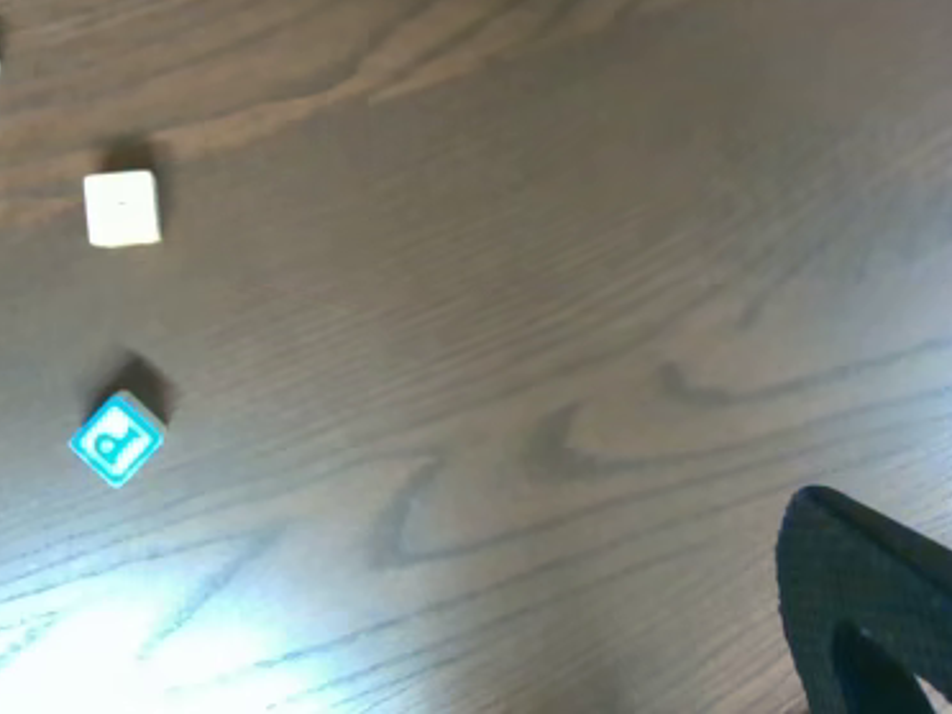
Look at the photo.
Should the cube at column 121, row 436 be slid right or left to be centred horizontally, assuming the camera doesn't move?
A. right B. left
A. right
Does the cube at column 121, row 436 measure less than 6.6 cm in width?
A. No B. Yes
B. Yes
